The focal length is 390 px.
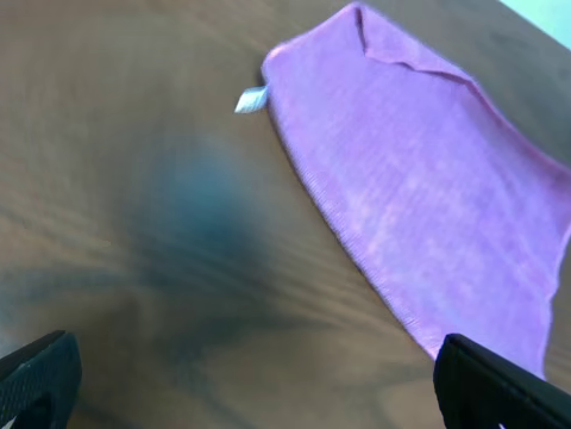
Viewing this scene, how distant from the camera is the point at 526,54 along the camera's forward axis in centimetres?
54.6

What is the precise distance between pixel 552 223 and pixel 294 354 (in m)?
0.328

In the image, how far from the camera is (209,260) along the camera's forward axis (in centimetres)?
21.1

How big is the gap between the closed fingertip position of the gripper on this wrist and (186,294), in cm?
11.2

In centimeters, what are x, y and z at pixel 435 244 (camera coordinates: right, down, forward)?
(11.4, 2.3, 30.6)

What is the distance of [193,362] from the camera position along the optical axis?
0.186m

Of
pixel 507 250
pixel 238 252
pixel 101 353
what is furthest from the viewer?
pixel 507 250

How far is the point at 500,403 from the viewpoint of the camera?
0.241ft

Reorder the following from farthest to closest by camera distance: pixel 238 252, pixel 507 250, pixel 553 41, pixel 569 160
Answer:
pixel 553 41 > pixel 569 160 > pixel 507 250 > pixel 238 252

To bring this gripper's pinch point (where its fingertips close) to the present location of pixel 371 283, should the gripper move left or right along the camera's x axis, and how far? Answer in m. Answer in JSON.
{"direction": "right", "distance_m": 0.065}

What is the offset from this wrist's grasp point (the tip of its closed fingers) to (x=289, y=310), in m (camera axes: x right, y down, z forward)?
(0.011, 0.021, 0.129)

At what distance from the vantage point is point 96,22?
0.233 metres

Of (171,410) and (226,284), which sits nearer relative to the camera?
(171,410)

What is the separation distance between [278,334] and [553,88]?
1.777 ft

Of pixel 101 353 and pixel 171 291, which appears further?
pixel 171 291

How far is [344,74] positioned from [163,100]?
0.167 metres

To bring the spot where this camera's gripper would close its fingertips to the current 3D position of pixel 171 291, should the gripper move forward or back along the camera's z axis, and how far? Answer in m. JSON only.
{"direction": "forward", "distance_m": 0.100}

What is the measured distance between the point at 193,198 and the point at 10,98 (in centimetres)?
10.9

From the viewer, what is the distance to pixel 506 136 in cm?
42.9

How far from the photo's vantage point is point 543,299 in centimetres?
34.7

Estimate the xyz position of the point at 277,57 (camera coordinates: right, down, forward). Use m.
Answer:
(-0.007, -0.120, 0.296)

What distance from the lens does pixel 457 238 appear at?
322 millimetres

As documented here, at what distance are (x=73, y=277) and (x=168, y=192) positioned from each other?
0.220ft

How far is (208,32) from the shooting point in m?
0.276

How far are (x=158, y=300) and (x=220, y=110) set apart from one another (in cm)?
13.1

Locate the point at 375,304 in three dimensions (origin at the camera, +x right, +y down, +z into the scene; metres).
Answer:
(0.058, 0.058, 0.257)

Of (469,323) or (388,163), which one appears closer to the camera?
(469,323)
